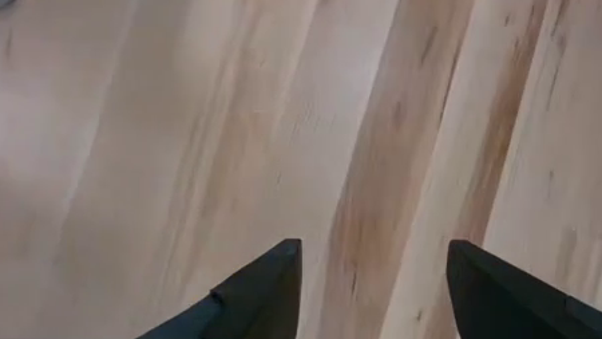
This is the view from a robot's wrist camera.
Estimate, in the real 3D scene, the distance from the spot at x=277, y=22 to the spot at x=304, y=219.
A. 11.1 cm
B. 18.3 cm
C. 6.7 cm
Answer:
A
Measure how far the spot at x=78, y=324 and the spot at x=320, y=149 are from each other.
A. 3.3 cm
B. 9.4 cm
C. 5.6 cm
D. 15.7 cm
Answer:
D
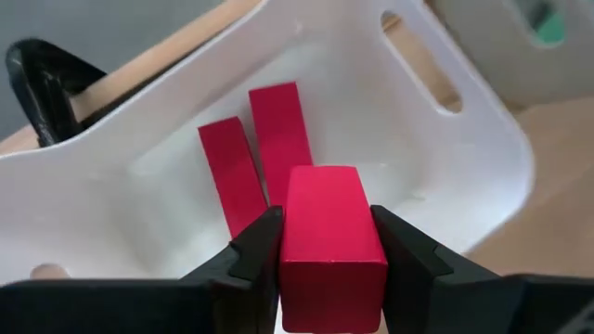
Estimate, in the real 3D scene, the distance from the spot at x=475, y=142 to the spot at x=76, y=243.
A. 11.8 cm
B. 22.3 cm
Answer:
B
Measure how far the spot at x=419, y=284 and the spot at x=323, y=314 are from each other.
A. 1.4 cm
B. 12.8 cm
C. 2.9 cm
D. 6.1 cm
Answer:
C
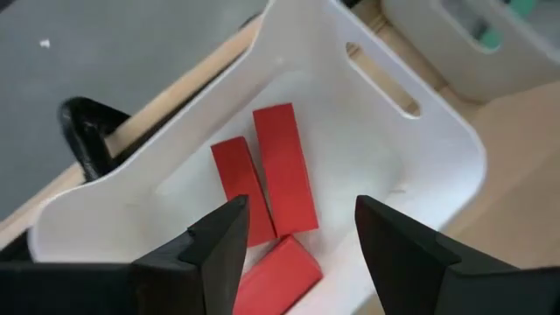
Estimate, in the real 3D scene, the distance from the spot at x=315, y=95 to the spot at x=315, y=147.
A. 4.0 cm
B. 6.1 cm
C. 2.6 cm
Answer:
A
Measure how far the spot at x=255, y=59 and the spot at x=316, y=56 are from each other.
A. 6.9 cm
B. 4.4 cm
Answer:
B
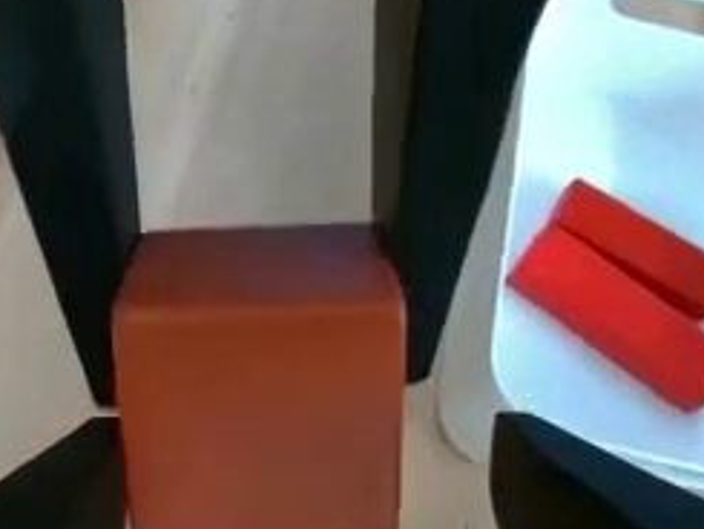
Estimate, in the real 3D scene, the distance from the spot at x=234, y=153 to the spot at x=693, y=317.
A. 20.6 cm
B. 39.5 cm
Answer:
A
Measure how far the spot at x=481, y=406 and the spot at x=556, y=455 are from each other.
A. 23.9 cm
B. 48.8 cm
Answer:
A
